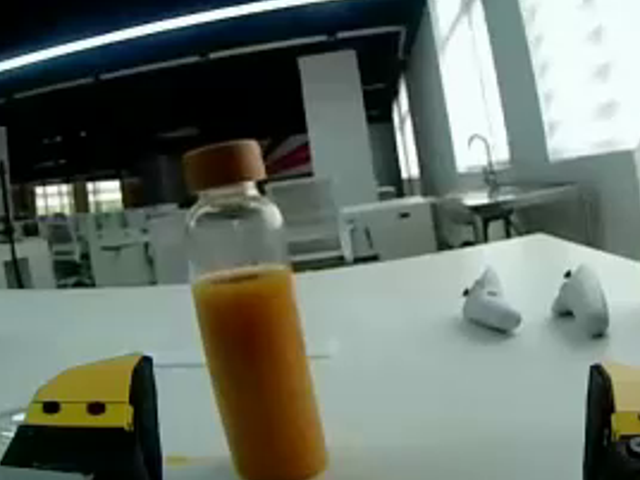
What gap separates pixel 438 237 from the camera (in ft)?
10.101

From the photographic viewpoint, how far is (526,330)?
51.2cm

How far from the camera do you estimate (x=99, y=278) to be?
444.8 centimetres

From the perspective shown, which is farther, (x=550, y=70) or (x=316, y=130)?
(x=316, y=130)

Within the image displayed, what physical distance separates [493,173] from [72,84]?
14.399 ft

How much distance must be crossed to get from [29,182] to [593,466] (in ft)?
18.539

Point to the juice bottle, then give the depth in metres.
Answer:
[251, 323], 0.302 metres

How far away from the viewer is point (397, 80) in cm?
470.4

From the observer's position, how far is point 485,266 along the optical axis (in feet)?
2.871

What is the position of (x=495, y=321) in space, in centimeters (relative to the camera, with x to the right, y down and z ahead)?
(18.9, 9.5, 53.3)

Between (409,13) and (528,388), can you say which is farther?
(409,13)

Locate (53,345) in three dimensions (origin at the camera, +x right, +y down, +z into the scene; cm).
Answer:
(-40.9, 18.1, 69.8)

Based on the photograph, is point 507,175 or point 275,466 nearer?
point 275,466

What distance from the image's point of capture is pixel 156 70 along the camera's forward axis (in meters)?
4.888

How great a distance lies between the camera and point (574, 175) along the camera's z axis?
182.9 centimetres

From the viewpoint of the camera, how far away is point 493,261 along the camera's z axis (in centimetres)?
89.4

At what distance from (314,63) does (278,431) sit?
15.413 ft

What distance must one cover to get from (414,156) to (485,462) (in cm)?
453.7
